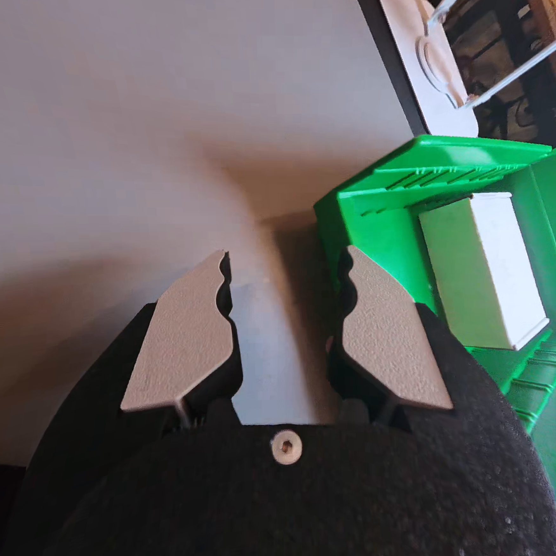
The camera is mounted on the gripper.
more distant of the surface at (427, 394) / the surface at (208, 134): surface at (208, 134)
more distant of the surface at (165, 392) / the surface at (465, 66): surface at (465, 66)
more distant of the surface at (464, 72) / the surface at (465, 368): surface at (464, 72)
depth reading for the surface at (440, 357) (centimetres): 7.1
direct distance the surface at (440, 357)–the surface at (464, 72) (centimetres): 215.0
